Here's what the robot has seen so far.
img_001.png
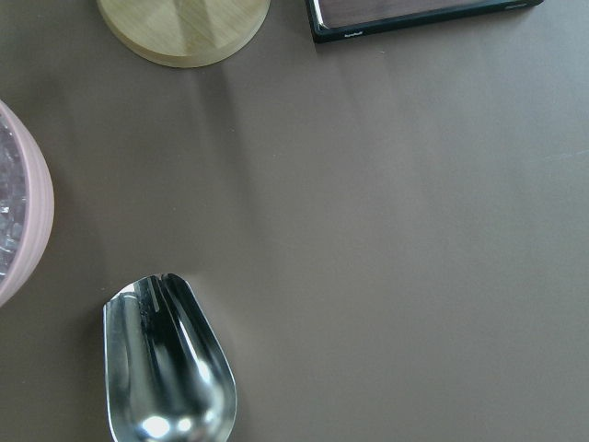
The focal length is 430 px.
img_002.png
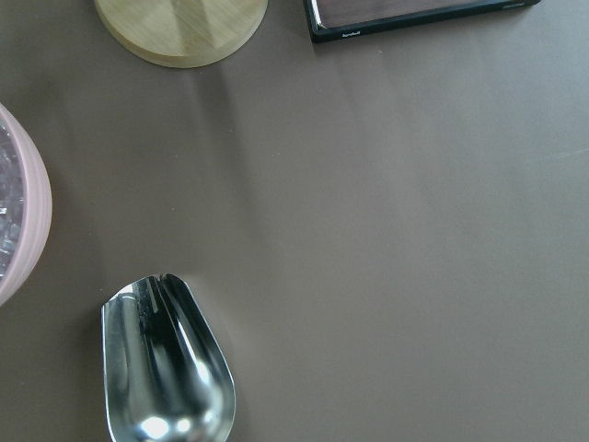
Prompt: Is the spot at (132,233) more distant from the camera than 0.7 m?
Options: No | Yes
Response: No

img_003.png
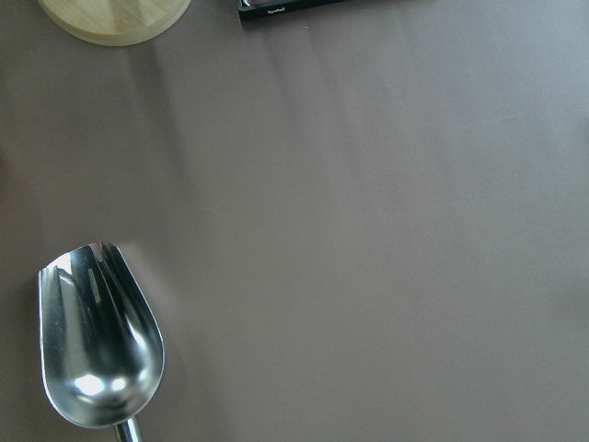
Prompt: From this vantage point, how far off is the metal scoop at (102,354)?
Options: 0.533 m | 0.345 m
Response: 0.345 m

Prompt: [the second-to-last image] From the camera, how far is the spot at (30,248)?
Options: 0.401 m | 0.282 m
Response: 0.282 m

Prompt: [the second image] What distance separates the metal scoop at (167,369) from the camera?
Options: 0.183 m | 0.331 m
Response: 0.331 m

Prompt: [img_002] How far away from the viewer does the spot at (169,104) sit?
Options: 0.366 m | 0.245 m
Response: 0.366 m

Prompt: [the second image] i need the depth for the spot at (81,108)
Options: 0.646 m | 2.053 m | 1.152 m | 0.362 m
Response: 0.362 m

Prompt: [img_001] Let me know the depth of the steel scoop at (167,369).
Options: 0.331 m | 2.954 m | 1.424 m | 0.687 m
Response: 0.331 m

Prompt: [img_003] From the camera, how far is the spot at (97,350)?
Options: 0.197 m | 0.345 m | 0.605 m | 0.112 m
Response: 0.345 m

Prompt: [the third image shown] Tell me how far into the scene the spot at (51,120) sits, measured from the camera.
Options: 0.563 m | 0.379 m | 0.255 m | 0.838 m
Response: 0.379 m

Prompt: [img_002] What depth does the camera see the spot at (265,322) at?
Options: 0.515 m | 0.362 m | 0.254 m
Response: 0.362 m

